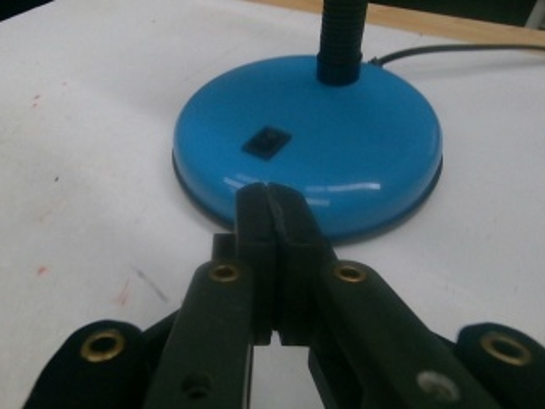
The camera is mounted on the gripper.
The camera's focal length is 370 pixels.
How far from the camera would you say the spot at x=101, y=244 is? Give it in meters. Answer: approx. 0.168 m
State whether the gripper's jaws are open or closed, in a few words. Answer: Closed, or nearly so
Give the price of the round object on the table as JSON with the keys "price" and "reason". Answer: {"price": null, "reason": "The photo doesn't show what it cost."}
Less than 0.1 m between the lens and the spot at x=397, y=167? Answer: no
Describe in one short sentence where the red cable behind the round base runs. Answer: The cable behind the base is dark, not red, and it runs off to the right.
What is the distance between the camera and the small black switch at x=266, y=142? Give it in meters. Answer: approx. 0.178 m
For this image, determine the depth of the spot at x=476, y=120. Give it in meters. Answer: approx. 0.231 m
